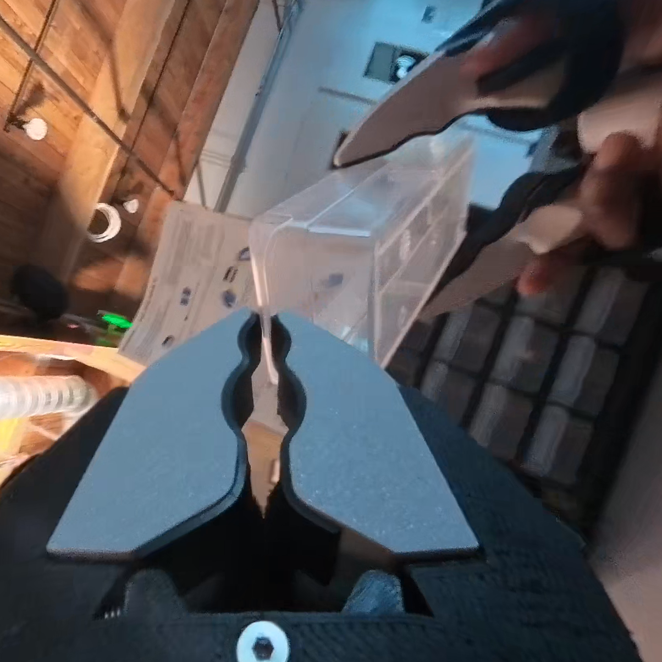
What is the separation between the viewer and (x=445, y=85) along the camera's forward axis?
177mm

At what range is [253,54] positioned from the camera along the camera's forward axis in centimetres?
502.4

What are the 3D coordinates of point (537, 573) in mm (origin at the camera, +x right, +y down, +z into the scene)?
(27, 33, 64)

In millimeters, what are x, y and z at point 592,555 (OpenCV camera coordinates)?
(187, 168, 355)

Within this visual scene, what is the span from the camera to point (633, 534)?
325mm

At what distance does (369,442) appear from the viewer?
8.3 centimetres

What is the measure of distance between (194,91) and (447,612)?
17.472ft

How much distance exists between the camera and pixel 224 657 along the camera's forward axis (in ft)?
0.151

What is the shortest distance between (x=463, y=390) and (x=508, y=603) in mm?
340

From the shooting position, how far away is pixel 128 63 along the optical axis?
3.192m

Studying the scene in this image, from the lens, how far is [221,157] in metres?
4.897

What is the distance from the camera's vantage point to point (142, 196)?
423.6cm

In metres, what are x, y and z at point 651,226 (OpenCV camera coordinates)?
(0.122, -0.040, 0.198)

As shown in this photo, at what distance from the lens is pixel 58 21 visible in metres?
2.713

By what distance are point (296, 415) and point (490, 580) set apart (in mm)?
48
